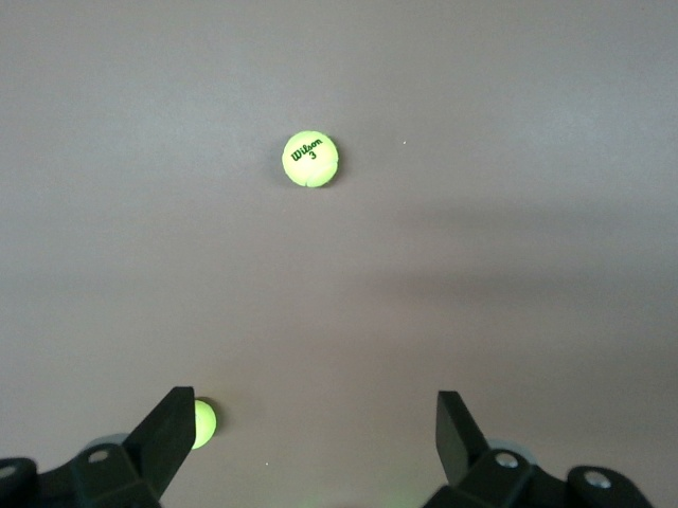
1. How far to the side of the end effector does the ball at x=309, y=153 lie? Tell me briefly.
Around 2.9 cm left.
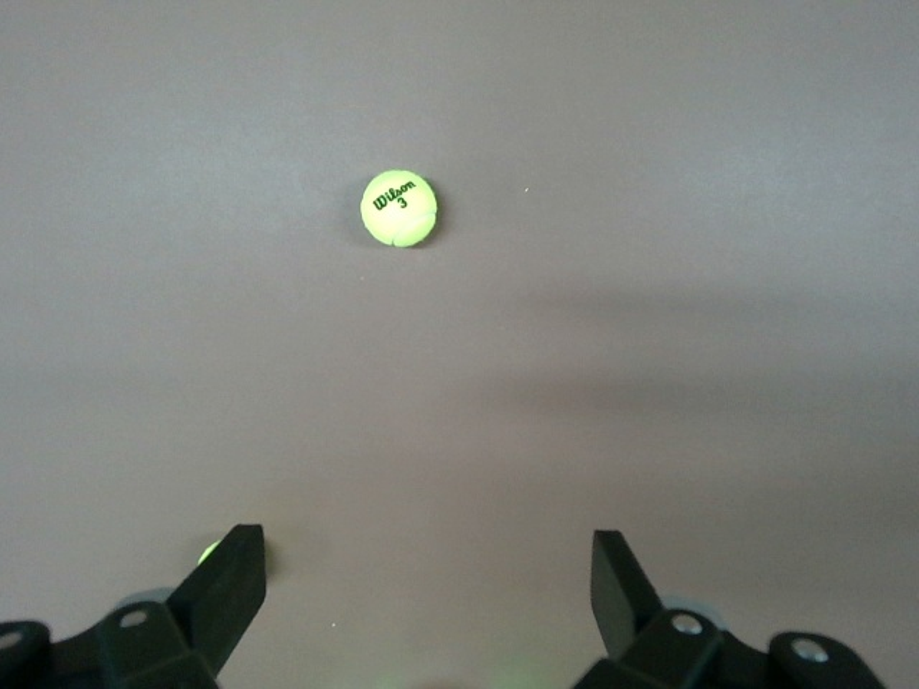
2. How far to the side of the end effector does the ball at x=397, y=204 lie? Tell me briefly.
Around 4.9 cm left.
